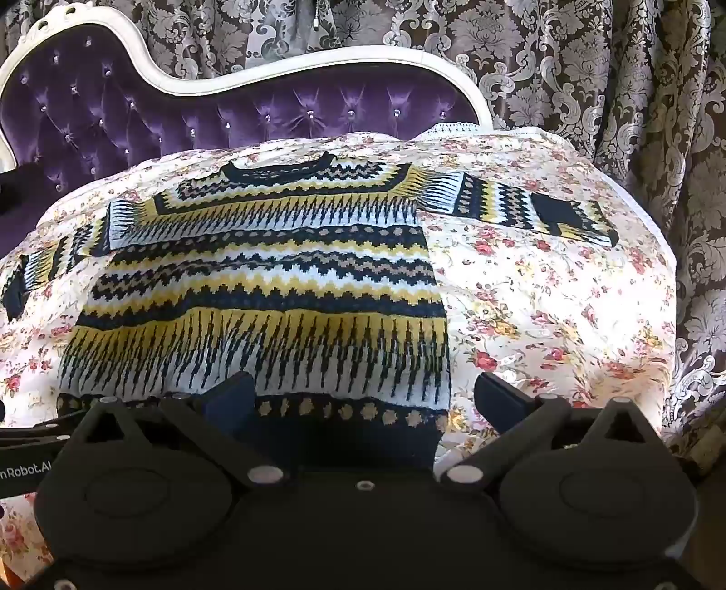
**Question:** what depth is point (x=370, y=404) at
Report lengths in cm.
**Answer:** 21.5 centimetres

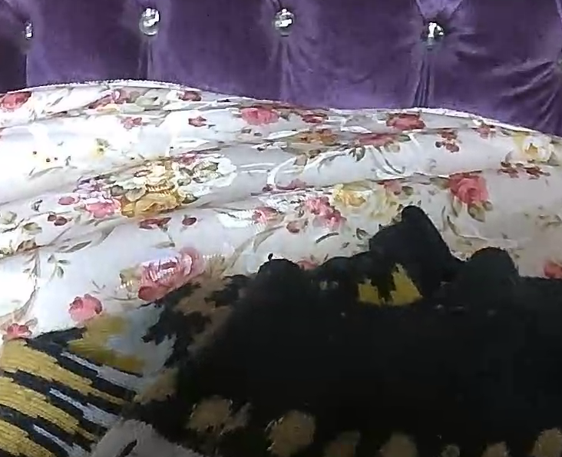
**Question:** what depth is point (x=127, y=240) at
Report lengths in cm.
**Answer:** 19.8 centimetres

